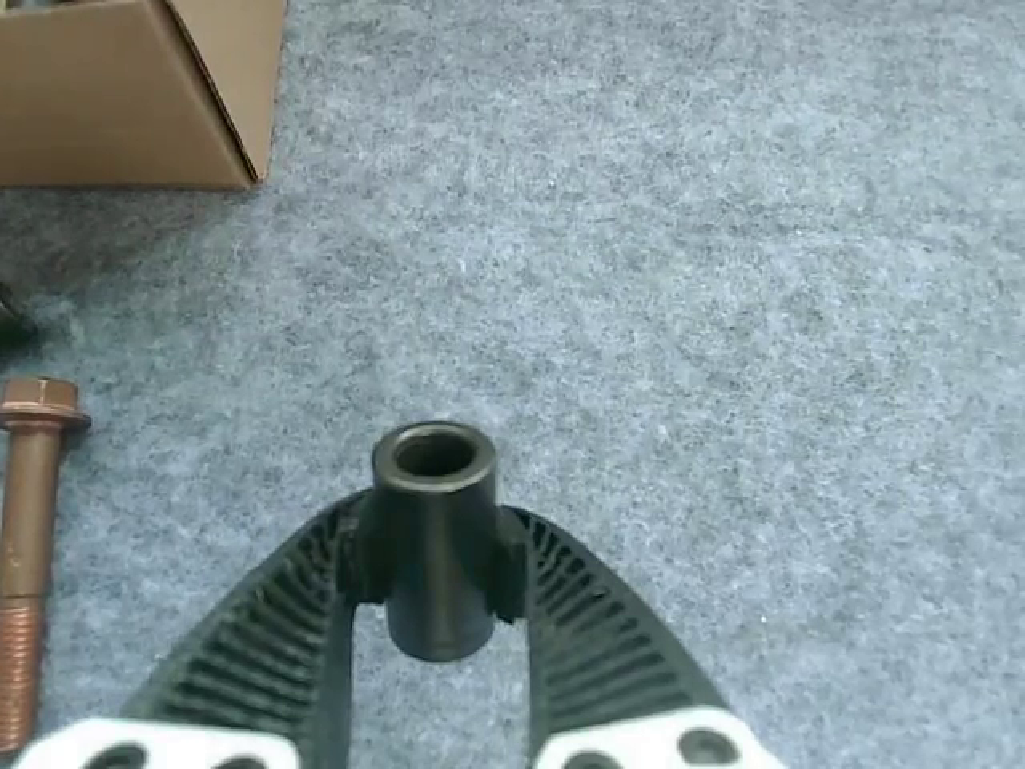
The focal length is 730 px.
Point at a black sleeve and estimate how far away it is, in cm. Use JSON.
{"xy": [434, 529], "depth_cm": 10.4}
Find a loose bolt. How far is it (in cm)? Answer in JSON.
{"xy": [29, 545], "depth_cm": 14.7}
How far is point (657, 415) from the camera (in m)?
0.169
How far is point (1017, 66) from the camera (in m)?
0.204
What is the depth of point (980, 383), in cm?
17.3
